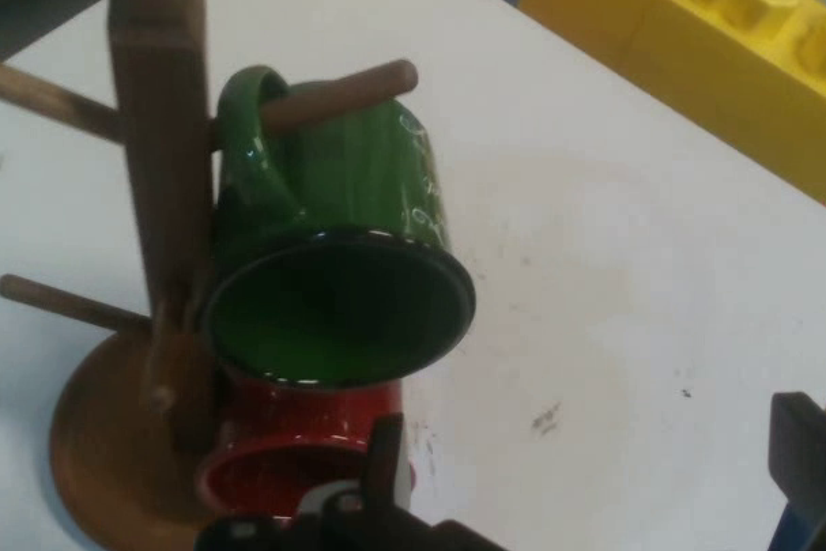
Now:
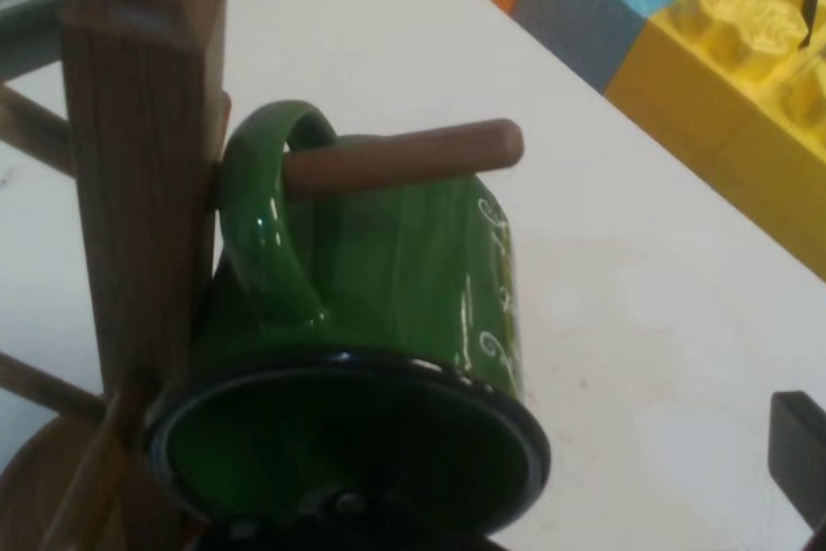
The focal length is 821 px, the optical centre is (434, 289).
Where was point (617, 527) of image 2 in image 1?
[569, 372]
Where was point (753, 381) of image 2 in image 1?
[670, 238]
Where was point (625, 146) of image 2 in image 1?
[537, 50]
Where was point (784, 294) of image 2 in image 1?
[691, 160]
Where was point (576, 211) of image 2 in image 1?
[501, 116]
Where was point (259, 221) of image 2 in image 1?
[249, 154]
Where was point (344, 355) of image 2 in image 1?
[321, 234]
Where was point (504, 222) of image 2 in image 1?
[422, 131]
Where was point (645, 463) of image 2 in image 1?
[587, 318]
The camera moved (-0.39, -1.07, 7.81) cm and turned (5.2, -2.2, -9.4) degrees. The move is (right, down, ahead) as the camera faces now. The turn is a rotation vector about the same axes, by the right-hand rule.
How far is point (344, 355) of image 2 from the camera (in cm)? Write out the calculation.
Same point in image 1: (321, 234)
Lens distortion: small
With the camera's turn undone = (321, 234) rotated by (-5.2, 2.2, 9.4) degrees = (357, 293)
Shift in y = 293 − 355 = -62 px
Pixels from centre = 293 − 289 = 4 px
Depth = (focal length × move down − pixels from centre × move ahead) ÷ shift = (821 × (-1.07) − 4 × 7.81) ÷ (-62) = (-878.47 − 31.24) ÷ (-62) = -909.71 ÷ (-62) = 14.7 cm
